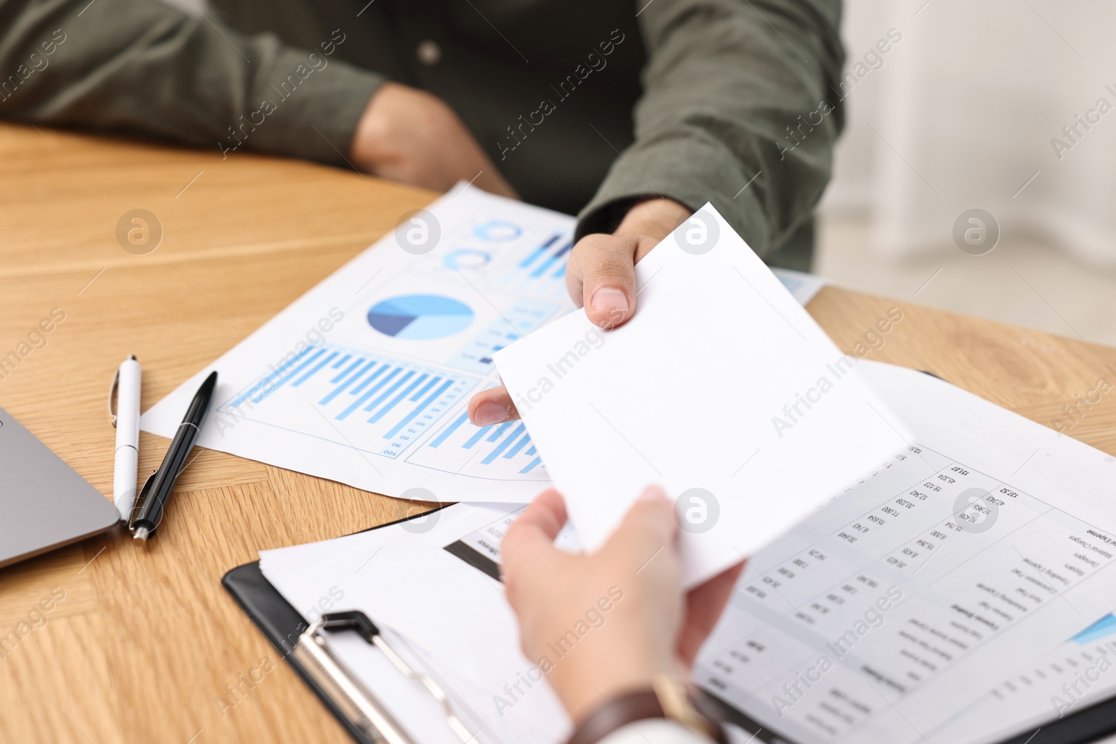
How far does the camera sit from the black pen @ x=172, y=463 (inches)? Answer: 26.2 in
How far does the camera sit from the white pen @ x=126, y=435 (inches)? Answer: 27.1 in
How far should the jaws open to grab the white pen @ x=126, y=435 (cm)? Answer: 1.2 cm
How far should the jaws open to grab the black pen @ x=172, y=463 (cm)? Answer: 1.2 cm
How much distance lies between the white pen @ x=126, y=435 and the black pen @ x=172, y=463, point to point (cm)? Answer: 4.3 cm
